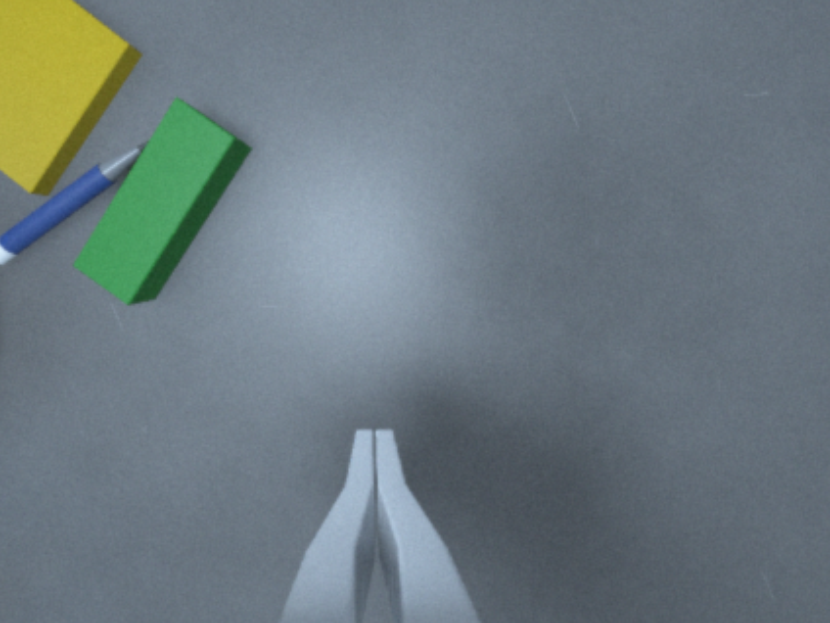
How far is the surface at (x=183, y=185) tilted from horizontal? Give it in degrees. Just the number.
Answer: 0
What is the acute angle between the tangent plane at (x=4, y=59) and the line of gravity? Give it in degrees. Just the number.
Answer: 90
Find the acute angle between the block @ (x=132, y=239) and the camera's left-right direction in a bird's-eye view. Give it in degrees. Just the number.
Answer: 55
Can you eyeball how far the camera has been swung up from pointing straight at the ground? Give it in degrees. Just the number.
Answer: 8
